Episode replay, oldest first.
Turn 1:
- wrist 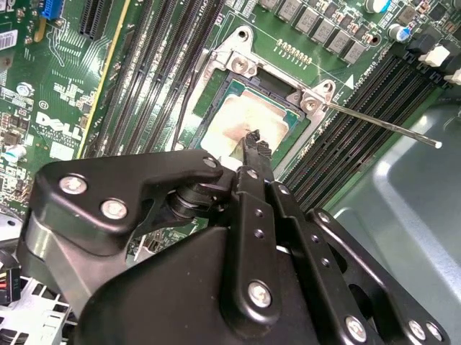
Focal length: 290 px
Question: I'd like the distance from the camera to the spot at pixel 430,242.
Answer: Around 0.143 m.

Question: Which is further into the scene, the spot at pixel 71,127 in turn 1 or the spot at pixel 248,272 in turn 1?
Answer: The spot at pixel 71,127 in turn 1, I'd say.

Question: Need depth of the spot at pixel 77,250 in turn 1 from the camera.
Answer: Close to 0.065 m.

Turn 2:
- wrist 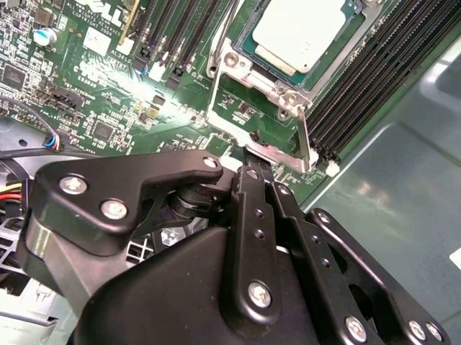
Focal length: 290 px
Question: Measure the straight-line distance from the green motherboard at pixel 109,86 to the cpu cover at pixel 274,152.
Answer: 0.111 m or so.

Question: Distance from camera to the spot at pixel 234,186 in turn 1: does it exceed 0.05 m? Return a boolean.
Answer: true

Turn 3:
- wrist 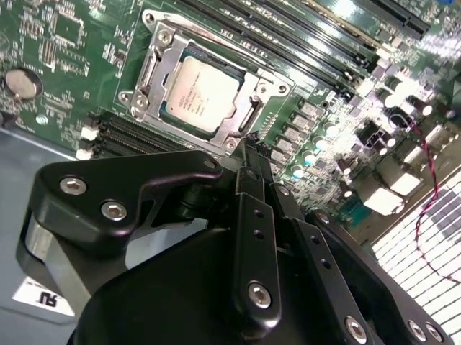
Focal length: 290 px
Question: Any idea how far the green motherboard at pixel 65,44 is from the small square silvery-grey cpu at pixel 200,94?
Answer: That's roughly 0.093 m.

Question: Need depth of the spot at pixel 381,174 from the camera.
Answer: That's 0.210 m.

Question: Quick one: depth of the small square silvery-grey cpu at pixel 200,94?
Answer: It's about 0.188 m away.

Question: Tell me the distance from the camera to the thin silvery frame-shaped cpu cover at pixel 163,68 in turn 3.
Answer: 0.181 m or so.

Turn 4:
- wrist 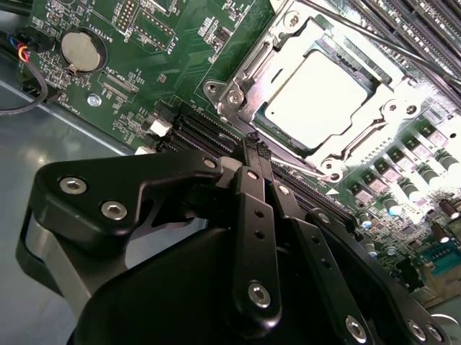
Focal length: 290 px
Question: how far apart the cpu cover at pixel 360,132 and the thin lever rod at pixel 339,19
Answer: Close to 0.061 m.

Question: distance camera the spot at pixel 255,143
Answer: Its depth is about 0.154 m.

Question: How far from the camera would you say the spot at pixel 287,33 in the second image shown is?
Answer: About 0.162 m from the camera.

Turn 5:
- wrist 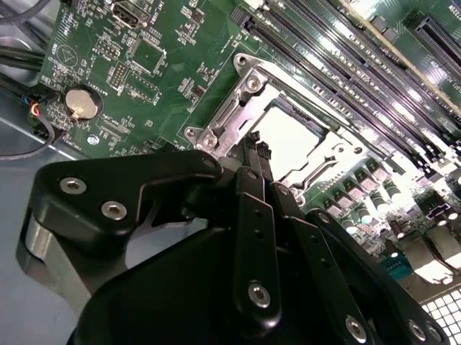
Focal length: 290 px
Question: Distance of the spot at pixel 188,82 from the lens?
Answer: It's about 0.170 m away.

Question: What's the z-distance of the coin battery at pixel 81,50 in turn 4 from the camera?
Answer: Depth: 0.145 m.

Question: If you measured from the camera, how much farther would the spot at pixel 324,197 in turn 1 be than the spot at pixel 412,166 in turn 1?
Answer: by 0.031 m

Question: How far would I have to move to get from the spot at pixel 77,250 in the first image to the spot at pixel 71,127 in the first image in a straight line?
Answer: 0.131 m or so.

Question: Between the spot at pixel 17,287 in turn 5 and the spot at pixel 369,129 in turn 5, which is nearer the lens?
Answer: Going with the spot at pixel 17,287 in turn 5.

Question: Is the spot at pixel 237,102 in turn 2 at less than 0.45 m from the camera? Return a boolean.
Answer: true

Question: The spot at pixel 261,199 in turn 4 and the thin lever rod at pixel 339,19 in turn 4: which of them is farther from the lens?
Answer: That would be the thin lever rod at pixel 339,19 in turn 4.

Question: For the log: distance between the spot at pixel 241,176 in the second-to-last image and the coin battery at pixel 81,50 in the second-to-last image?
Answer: My estimate is 0.108 m.

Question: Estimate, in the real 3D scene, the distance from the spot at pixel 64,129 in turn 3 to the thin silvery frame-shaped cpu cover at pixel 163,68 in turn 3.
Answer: Best guess: 0.097 m.

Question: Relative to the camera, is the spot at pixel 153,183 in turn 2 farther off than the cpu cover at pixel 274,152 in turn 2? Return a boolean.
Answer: false

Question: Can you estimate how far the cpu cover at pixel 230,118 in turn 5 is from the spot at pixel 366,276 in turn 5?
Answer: Best guess: 0.113 m.

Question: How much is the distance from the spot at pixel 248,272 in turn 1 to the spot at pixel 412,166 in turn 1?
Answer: ~0.153 m

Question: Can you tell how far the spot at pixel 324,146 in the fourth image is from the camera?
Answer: 0.163 m, roughly.

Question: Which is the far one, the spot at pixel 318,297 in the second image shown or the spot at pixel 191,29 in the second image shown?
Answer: I'd go with the spot at pixel 191,29 in the second image shown.

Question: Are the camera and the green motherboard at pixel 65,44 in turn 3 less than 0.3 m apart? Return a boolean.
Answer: true

